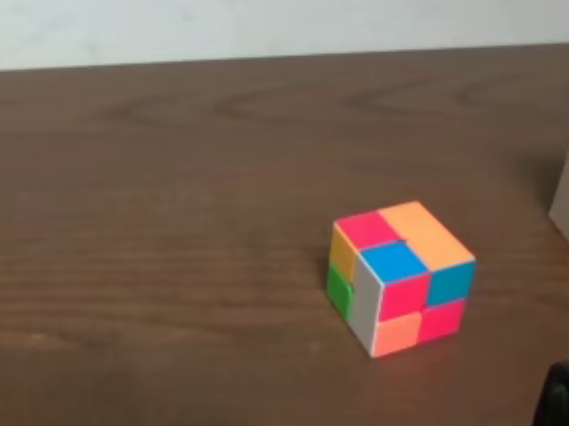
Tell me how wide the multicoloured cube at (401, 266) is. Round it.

7 centimeters

